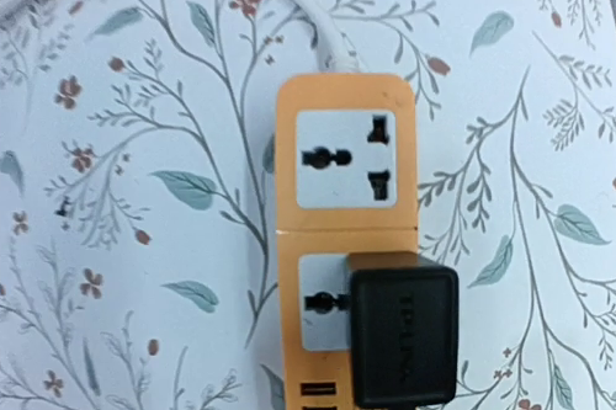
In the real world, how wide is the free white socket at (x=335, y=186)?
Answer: Approximately 3.3 cm.
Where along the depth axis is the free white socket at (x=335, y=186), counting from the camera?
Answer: Approximately 13.9 cm.
